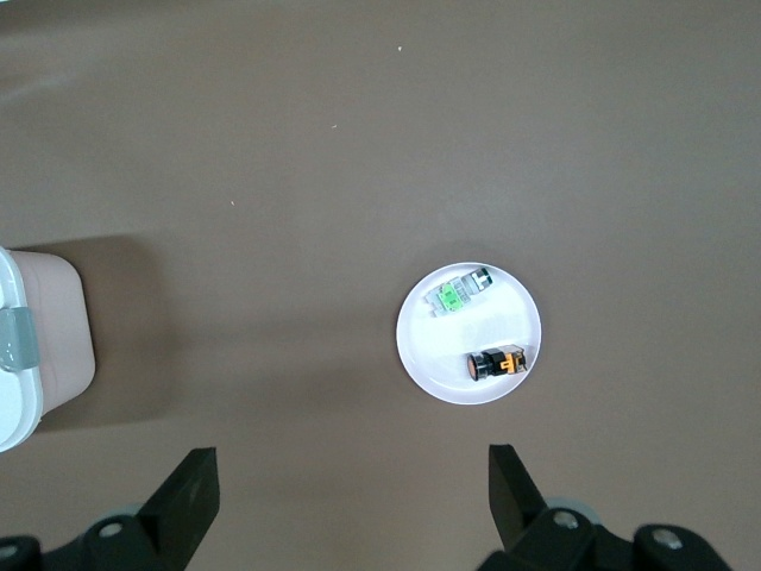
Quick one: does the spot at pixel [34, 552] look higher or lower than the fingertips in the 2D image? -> The spot at pixel [34, 552] is lower in the 2D image.
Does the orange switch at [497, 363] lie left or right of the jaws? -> Should be right.
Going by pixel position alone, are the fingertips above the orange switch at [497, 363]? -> No.
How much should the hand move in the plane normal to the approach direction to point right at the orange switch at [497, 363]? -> Move the gripper 0.158 metres right and 0.083 metres down.
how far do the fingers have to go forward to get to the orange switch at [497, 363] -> The orange switch at [497, 363] is 0.404 metres ahead.
